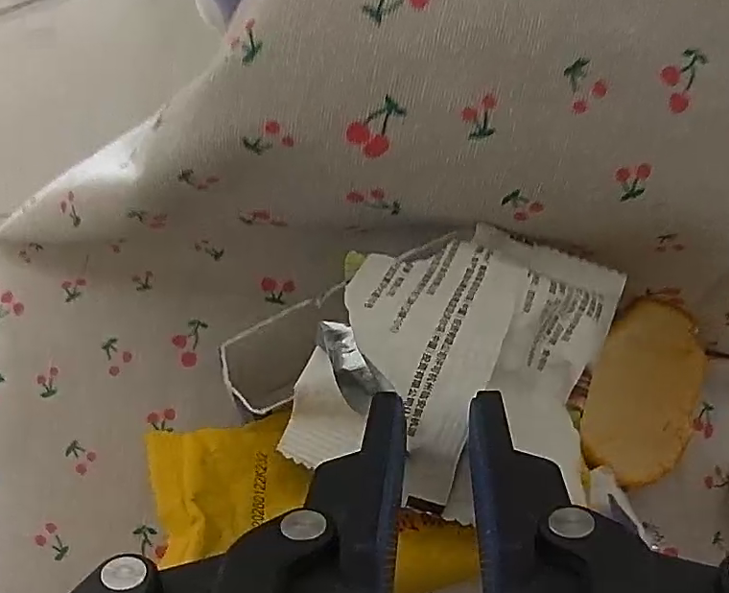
Checking the spot at pixel [508, 126] against the spot at pixel [33, 474], the one with less depth is the spot at pixel [508, 126].
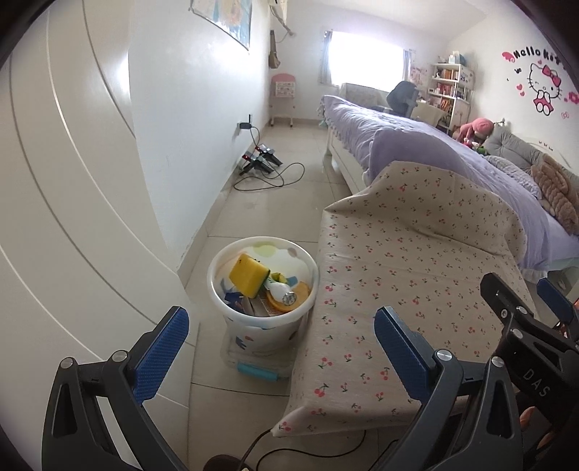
Checking the spot at pixel [270, 96] against the spot at pixel [404, 189], the one with less depth is the spot at pixel [404, 189].
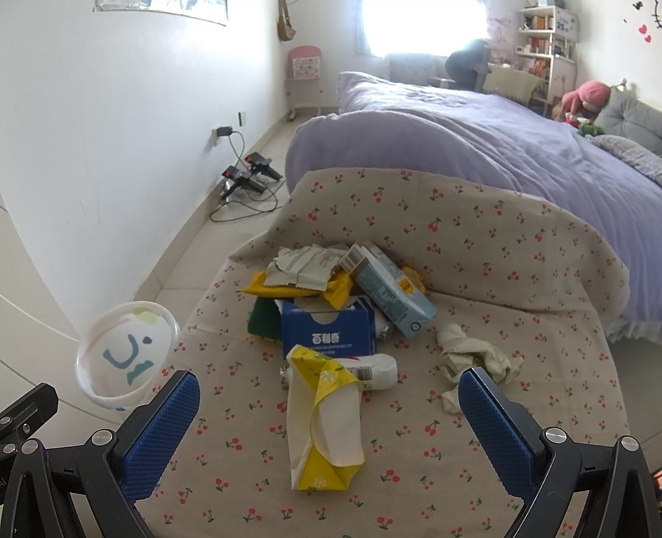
Checking the spot at pixel [125, 361] against the spot at pixel [573, 339], the one with less depth is the spot at pixel [573, 339].
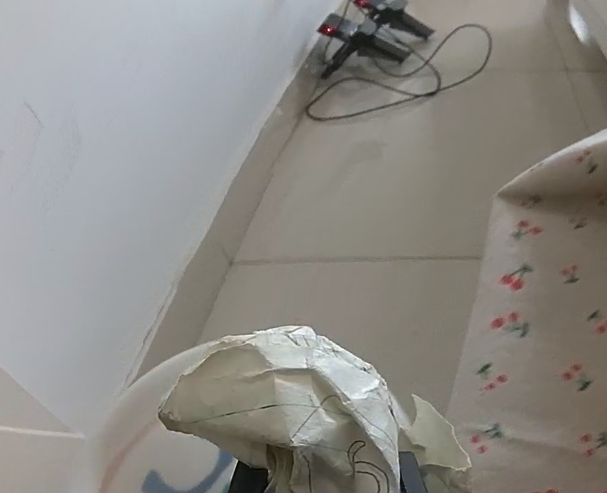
Checking the spot at pixel [60, 220] against the spot at pixel [381, 414], the one with less depth is the spot at pixel [381, 414].
